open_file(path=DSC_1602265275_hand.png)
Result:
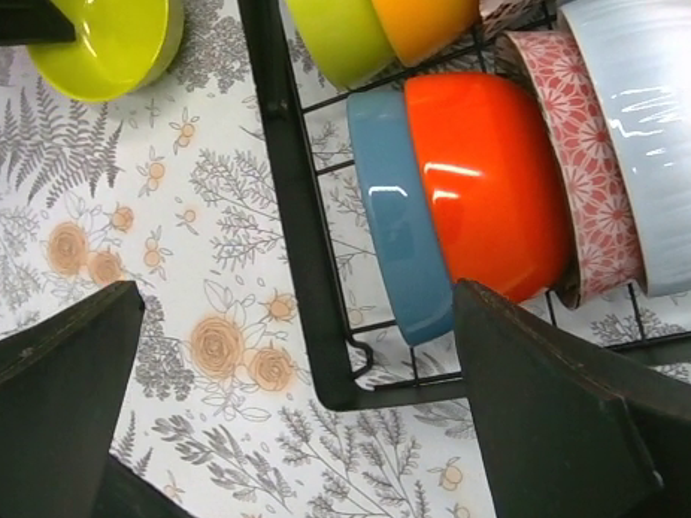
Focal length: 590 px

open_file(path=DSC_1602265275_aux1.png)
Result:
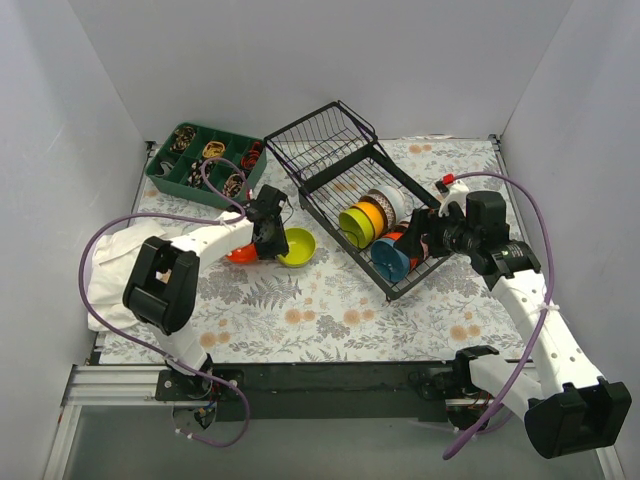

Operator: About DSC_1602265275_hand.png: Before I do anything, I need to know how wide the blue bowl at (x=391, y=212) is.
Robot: 0.8 in
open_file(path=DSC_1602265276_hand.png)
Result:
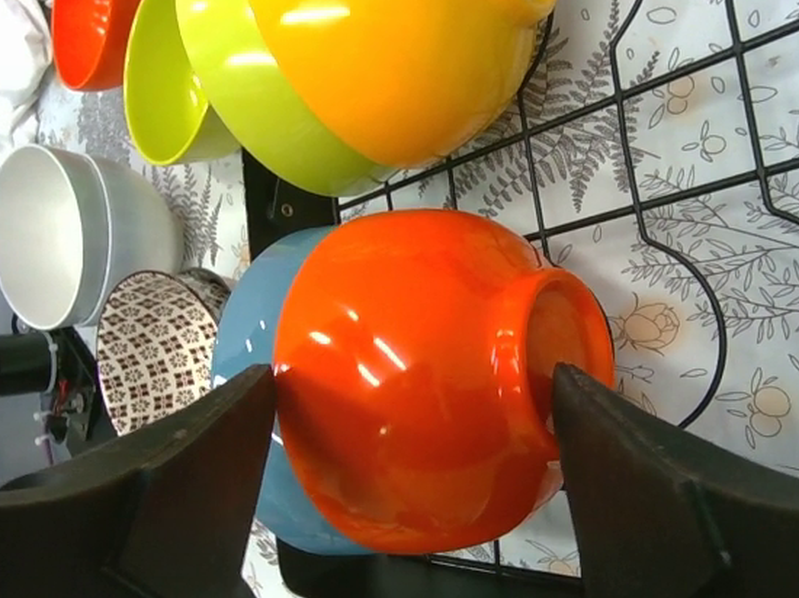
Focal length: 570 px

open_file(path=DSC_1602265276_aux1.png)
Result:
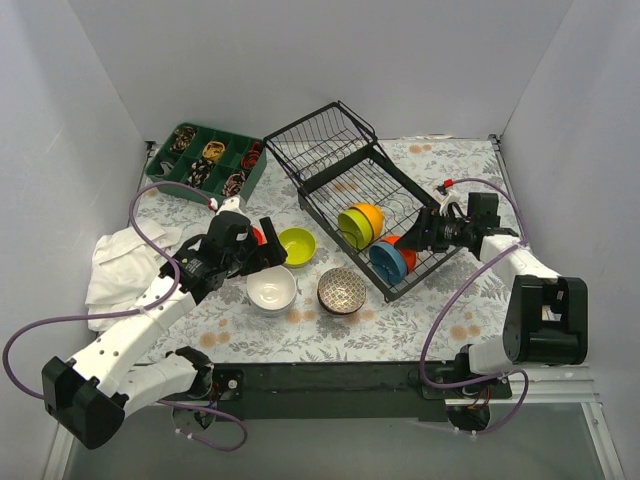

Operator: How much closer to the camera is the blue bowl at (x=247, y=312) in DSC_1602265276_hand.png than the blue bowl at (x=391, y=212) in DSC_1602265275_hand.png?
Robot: 2.3 in
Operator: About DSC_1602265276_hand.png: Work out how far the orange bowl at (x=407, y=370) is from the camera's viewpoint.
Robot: 5.0 in
